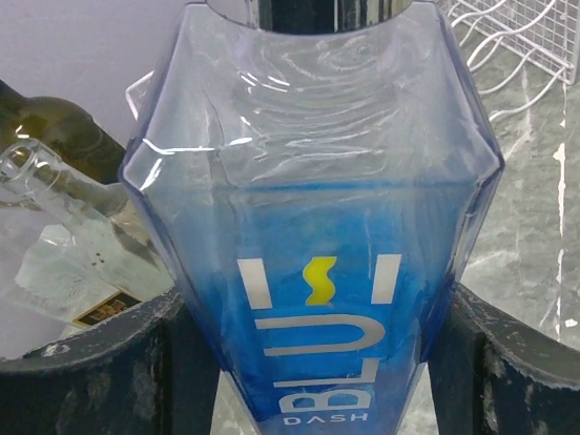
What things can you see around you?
Blue and clear plastic item, two glass bottles, white wire rack, gripper fingers

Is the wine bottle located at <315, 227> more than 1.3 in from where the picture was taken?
yes

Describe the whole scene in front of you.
A clear plastic object with a blue lower part and white lettering fills the middle of the view, between the dark fingers of the gripper. Two glass bottles, one dark and one clear, are on the left. A white wire rack sits at the upper right on a grey, speckled surface.

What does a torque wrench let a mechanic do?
It lets them tighten a bolt or nut to a specific torque.

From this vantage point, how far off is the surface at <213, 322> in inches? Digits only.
3.8

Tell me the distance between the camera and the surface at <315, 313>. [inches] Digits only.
3.6

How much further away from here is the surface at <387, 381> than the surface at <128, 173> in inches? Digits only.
1.6

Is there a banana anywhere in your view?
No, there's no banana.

